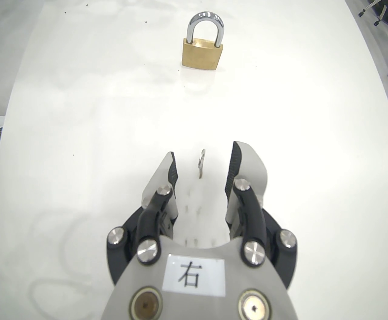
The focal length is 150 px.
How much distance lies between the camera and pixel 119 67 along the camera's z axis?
17.0 centimetres

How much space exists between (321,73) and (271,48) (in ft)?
0.288

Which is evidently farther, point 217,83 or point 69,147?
point 217,83

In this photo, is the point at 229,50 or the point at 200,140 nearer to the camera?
the point at 200,140

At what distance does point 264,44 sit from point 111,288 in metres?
0.350

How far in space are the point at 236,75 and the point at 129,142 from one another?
6.22 inches

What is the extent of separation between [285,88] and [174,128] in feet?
0.532

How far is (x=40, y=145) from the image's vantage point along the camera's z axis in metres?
0.139

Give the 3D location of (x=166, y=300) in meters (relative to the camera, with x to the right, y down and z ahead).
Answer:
(-0.011, 0.053, 0.047)

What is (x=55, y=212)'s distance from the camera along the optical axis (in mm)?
128

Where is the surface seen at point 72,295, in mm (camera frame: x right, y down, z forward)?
(-116, 133, 114)

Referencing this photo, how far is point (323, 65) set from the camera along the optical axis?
0.220 m

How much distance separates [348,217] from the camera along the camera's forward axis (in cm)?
17.0

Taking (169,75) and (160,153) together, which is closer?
(160,153)

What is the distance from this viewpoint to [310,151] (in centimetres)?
18.0

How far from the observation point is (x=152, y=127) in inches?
6.23

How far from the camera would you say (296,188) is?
16.6 centimetres
